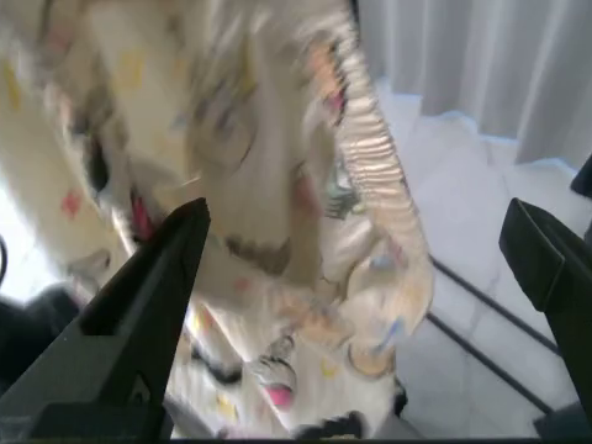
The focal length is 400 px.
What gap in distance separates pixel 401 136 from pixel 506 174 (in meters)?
0.410

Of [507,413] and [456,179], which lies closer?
[507,413]

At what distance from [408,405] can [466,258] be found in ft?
1.503

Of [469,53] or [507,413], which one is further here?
[469,53]

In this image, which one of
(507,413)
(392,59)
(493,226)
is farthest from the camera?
(392,59)

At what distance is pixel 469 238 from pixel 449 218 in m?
0.094

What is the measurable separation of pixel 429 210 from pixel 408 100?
1.900 feet

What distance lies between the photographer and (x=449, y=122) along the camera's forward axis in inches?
59.58

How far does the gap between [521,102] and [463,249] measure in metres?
0.543

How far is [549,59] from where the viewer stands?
1.063 m

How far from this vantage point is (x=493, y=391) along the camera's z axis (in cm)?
93.6

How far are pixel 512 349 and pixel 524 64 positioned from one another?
845mm

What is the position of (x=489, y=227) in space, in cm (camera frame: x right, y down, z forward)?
(60.6, 1.7, 120.5)

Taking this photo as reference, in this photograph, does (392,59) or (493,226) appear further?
(392,59)

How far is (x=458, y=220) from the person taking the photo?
4.085ft

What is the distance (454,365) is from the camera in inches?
39.05

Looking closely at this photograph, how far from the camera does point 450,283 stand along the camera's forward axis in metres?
1.120

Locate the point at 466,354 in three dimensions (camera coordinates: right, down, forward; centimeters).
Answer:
(44.4, 34.4, 99.9)

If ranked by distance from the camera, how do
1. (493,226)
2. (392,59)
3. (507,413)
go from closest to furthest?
(507,413)
(493,226)
(392,59)

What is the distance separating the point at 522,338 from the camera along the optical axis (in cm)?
98.8

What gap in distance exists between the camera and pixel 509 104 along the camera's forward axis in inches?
50.78

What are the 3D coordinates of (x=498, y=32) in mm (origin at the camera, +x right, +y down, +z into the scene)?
(614, -573, 1152)

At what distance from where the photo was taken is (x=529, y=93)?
47.43 inches
